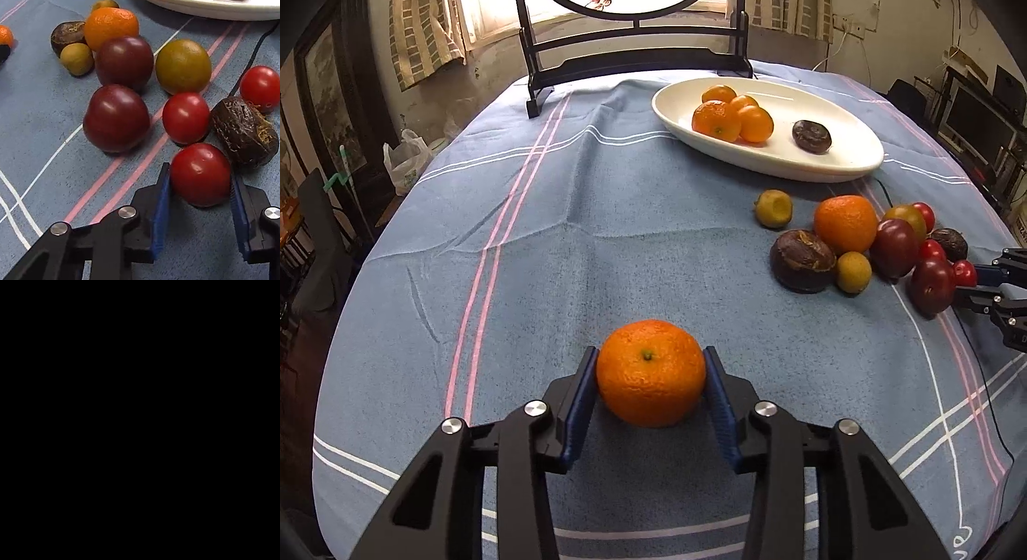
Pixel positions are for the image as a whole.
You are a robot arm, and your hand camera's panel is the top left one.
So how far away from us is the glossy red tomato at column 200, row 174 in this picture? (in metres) About 0.103 m from the camera.
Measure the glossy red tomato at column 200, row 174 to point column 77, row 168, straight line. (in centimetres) Best guess: 8.0 cm.
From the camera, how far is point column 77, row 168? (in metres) Roughly 0.144 m.
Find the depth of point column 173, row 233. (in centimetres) About 11.6 cm.
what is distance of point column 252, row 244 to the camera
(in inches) Somewhere near 2.5 in.
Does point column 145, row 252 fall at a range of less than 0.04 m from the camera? no
